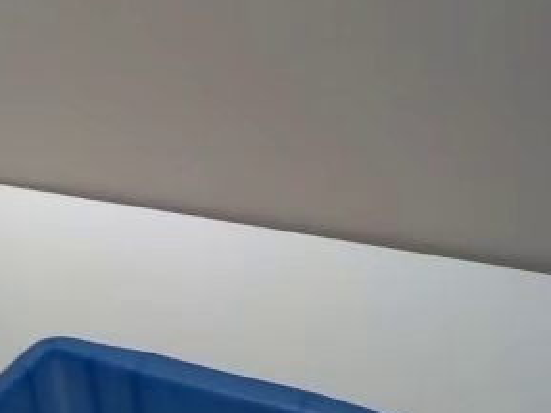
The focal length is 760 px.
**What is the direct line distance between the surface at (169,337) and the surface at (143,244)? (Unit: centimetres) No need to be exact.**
12

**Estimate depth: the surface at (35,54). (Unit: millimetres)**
602

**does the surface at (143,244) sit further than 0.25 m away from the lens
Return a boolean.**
true

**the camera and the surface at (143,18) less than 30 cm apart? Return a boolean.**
false

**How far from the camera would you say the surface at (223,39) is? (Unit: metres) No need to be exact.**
0.54

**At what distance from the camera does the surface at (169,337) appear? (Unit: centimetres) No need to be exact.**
45

